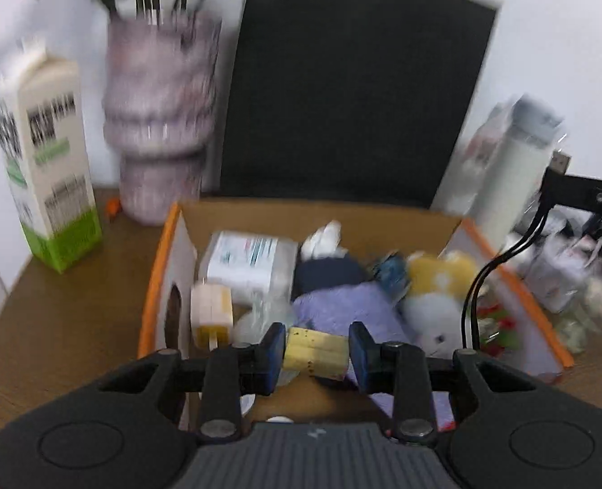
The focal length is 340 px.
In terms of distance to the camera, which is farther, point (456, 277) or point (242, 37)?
point (456, 277)

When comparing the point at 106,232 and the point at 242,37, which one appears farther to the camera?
the point at 106,232

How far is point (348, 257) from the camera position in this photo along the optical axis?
0.334m

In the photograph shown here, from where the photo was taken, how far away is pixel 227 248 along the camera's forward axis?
30.1 cm

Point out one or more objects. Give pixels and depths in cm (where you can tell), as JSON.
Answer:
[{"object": "purple cloth", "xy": [343, 305], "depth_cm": 25.9}, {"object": "yellow sponge-like block", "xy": [315, 347]}, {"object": "cable", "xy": [484, 273]}, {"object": "brown table", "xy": [74, 319], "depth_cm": 25.3}, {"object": "white packet", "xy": [250, 255], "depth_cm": 29.7}, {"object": "milk carton", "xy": [42, 170], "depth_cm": 22.7}]

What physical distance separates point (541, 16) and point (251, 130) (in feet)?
1.538

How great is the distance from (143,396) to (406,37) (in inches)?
13.61

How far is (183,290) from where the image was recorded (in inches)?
10.83

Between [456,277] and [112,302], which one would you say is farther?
[456,277]

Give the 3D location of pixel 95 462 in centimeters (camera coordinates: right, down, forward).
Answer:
(-3.8, 3.9, 4.2)

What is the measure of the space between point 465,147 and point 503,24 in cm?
21.0

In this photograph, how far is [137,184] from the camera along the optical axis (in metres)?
0.348

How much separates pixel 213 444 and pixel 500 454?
0.055 m

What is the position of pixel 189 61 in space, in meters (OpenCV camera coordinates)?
(-0.107, -0.173, 0.273)

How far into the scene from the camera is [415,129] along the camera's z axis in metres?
0.332

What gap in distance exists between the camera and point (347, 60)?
0.289 metres

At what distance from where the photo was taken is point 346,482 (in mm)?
45

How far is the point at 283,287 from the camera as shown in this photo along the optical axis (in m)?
0.278
